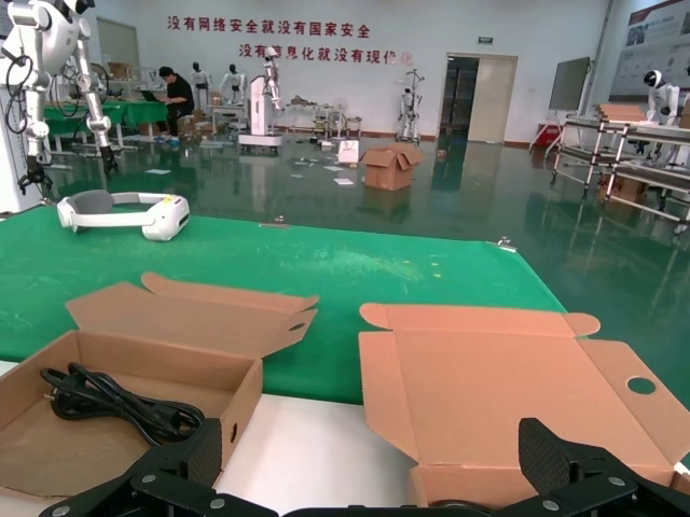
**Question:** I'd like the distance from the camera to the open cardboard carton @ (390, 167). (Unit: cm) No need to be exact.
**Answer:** approximately 403 cm

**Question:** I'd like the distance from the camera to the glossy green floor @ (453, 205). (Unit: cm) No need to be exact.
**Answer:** approximately 401 cm

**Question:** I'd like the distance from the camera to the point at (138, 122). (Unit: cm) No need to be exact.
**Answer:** approximately 589 cm

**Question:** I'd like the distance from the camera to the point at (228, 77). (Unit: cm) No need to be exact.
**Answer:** approximately 630 cm

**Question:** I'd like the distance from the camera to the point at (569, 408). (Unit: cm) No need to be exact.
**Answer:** approximately 42 cm

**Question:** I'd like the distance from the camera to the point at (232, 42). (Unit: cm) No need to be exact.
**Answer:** approximately 617 cm

